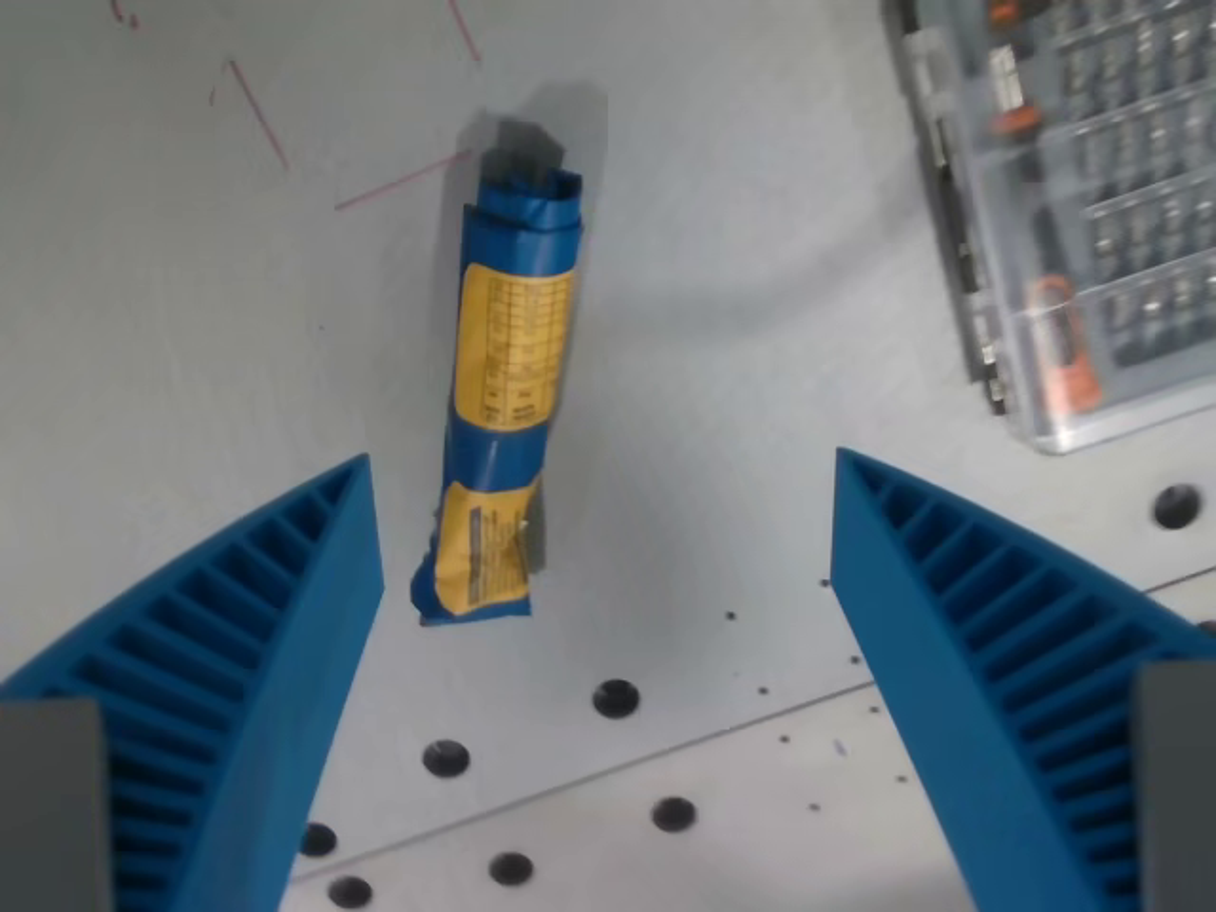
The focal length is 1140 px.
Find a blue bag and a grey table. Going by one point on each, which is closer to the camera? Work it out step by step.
Blue bag: at (504, 388), depth ≈ 33.9 cm
Grey table: at (760, 342), depth ≈ 37.3 cm
Depths: 33.9 < 37.3
Answer: blue bag
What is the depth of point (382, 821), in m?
0.456
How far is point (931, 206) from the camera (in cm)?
35.6
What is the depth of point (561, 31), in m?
0.330
